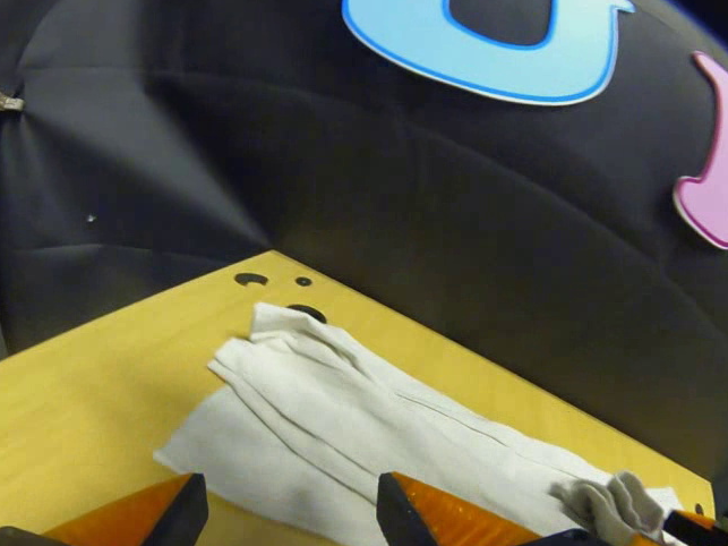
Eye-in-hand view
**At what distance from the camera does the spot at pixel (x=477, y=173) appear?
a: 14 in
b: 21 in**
a

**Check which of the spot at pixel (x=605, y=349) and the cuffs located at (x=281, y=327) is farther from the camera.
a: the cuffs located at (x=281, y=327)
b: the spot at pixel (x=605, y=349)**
b

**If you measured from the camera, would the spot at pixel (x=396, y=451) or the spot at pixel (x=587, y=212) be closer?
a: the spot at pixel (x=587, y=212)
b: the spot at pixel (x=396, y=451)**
b

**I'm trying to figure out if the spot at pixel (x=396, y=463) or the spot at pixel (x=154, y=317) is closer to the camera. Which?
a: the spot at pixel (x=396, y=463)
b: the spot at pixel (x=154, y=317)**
a

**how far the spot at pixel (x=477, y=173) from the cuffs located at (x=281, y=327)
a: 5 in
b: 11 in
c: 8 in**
b

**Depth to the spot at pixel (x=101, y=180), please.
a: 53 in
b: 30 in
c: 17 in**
c

